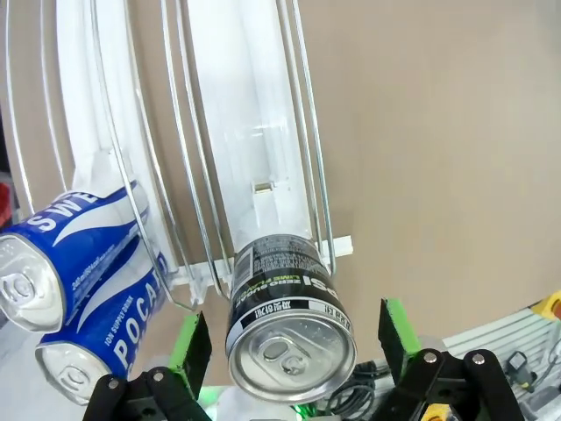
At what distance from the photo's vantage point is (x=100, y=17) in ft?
0.611

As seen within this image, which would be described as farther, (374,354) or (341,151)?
(374,354)

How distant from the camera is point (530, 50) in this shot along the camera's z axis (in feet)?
0.737

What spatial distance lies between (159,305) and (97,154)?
12.5 centimetres

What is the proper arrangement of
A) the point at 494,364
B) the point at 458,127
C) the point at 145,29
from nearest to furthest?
1. the point at 494,364
2. the point at 145,29
3. the point at 458,127

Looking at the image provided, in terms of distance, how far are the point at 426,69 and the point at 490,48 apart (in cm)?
8.3

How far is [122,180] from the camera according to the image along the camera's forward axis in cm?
20.6

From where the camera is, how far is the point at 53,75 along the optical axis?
198 mm

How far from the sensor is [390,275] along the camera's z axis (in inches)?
11.22

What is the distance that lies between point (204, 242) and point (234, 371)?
0.395ft

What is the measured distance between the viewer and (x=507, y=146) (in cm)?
25.5

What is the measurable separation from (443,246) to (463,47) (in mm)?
189

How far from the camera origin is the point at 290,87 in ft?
0.741

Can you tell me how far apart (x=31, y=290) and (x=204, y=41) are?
0.194 meters

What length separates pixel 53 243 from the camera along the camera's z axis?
0.115m

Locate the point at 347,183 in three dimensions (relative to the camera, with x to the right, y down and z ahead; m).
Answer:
(0.054, -0.026, 0.255)

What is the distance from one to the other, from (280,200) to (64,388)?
0.197m

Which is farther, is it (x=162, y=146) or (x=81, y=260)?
(x=162, y=146)

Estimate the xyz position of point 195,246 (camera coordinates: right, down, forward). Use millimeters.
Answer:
(-70, 26, 253)

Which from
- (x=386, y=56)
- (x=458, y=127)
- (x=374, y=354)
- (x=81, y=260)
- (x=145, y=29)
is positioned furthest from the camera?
(x=374, y=354)

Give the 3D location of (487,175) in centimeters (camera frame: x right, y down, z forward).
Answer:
(20.1, -3.9, 26.3)

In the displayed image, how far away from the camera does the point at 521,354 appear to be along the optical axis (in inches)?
20.76

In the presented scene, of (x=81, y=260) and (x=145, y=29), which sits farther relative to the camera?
(x=145, y=29)
